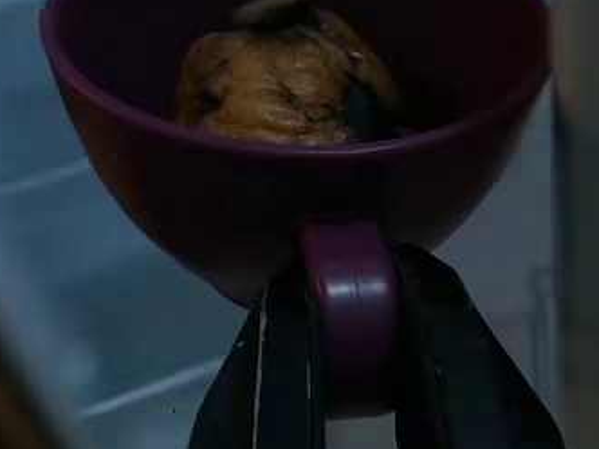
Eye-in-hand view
Is the spot at (285, 206) or is the spot at (33, 397) the farther one from the camera? -> The spot at (33, 397)
need distance the spot at (275, 193) to the spot at (408, 174)
Answer in mm. -> 20 mm
Estimate how far from the lens the spot at (293, 33) is. Answer in mm. -> 159 mm
What's the z-distance of the spot at (408, 174) from the camera in mm? -> 105 mm
How far from the camera would you say the spot at (275, 193) is in mm? -> 103 mm
